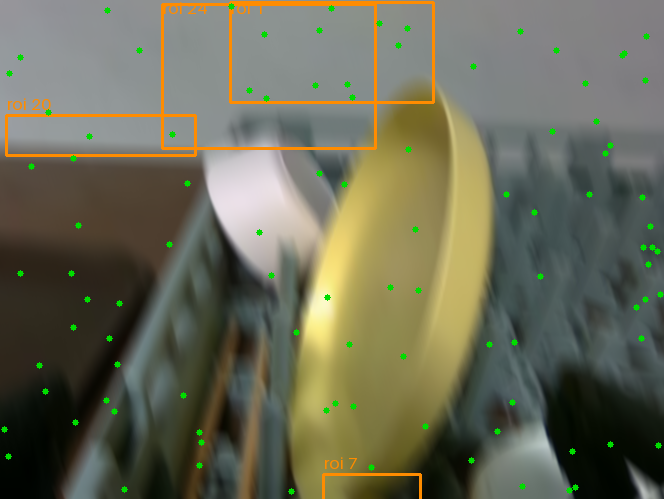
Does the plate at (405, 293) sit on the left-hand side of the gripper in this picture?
Nope.

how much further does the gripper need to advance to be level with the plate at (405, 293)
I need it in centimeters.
~13.7 cm.

